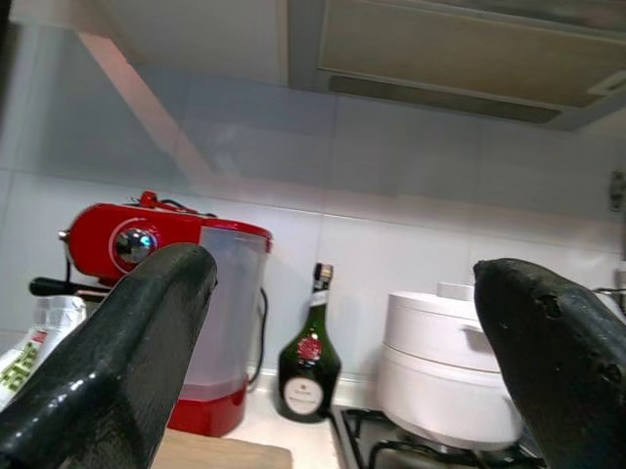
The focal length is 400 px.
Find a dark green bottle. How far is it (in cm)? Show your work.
Position in the image: (304, 365)
Endpoints: (295, 420), (332, 272)
Apparent size = sqrt((332 - 295)^2 + (420 - 272)^2) = 153 px
Real size ≈ 22.0 cm
Distance from the camera = focal length * real size / apparent size = 400 * 22.0 / 153 = 57.5 cm
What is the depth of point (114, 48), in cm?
70.3
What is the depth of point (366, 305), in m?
0.696
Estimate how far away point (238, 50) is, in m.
0.619
